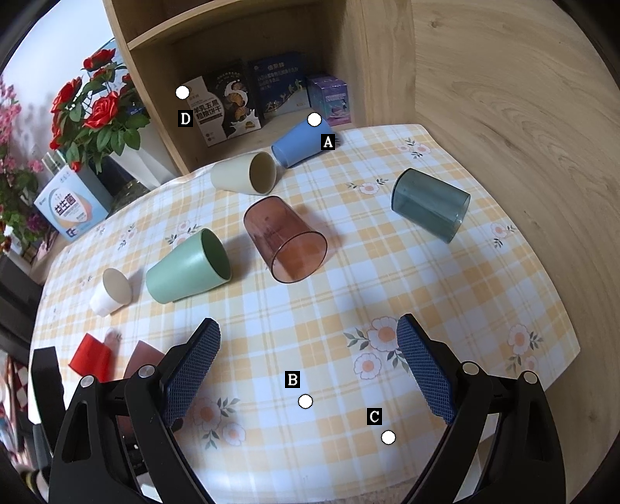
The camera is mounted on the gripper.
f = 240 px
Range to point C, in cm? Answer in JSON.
{"value_cm": 16.6}

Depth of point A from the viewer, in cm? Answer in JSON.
{"value_cm": 39.1}

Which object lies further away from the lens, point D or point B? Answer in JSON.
{"value": "point D"}

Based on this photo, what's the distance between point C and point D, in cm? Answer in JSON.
{"value_cm": 78.5}

